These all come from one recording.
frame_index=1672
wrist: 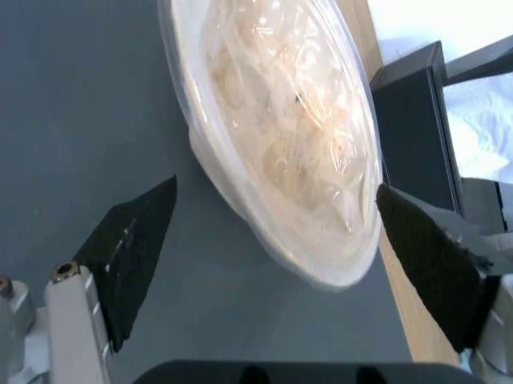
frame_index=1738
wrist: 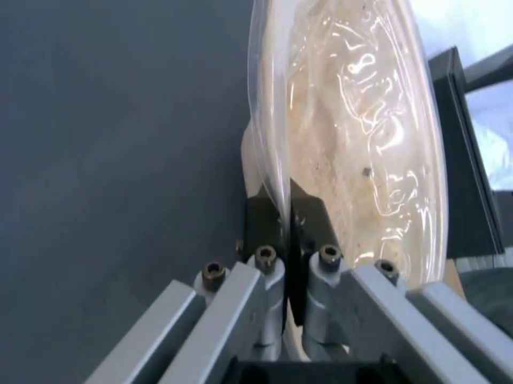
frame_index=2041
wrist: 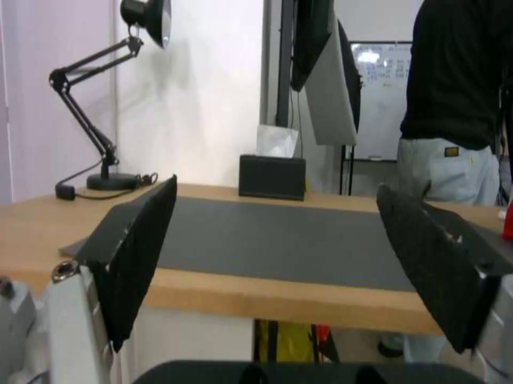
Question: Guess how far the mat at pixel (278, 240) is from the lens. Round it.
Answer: 46 centimeters

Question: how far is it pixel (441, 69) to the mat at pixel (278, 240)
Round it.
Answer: 108 centimeters

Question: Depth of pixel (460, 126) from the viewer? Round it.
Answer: 107 centimeters

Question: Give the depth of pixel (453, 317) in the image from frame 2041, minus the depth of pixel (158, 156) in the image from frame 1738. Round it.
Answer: -5 centimeters

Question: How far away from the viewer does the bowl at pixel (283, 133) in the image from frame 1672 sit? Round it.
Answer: 20 centimeters

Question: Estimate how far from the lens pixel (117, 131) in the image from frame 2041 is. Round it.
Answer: 97 centimeters

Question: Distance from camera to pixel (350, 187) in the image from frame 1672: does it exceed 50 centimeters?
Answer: nope

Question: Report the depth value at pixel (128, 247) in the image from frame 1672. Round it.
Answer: 9 centimeters

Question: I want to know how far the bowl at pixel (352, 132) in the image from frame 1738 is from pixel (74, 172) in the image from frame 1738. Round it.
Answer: 16 centimeters

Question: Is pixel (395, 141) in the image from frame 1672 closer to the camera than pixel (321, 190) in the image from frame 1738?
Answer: nope

